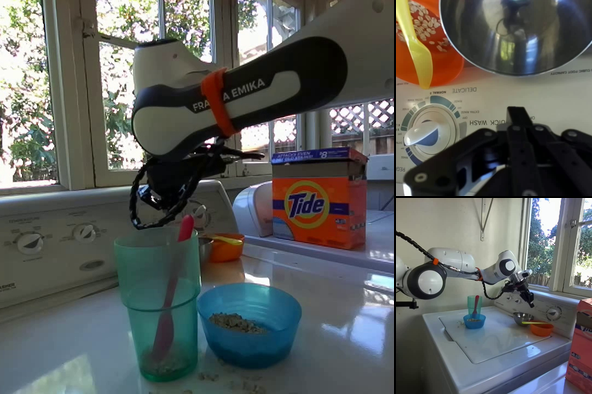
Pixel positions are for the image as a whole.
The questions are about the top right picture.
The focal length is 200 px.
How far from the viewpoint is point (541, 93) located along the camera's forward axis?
0.707 feet

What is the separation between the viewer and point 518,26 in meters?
0.176

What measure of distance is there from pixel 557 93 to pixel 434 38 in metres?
0.159

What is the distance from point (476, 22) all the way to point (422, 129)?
0.124 meters

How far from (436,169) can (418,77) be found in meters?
0.171

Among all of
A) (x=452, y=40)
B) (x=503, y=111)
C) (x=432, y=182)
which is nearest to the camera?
(x=432, y=182)

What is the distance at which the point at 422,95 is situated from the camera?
0.255 m

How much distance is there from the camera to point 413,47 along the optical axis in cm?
19.7

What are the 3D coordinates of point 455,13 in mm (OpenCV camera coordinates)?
(-31, -69, 160)

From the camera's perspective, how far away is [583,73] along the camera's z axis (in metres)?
0.208

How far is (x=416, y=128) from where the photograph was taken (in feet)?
0.705

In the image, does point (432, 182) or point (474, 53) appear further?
point (474, 53)

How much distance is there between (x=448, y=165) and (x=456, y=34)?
119 mm

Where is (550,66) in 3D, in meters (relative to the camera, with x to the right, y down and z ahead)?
(0.051, -0.028, 0.187)

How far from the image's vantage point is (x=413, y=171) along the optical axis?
3.37 inches

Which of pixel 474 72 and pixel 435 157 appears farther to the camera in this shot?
pixel 474 72

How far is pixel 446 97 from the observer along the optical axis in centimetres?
24.4
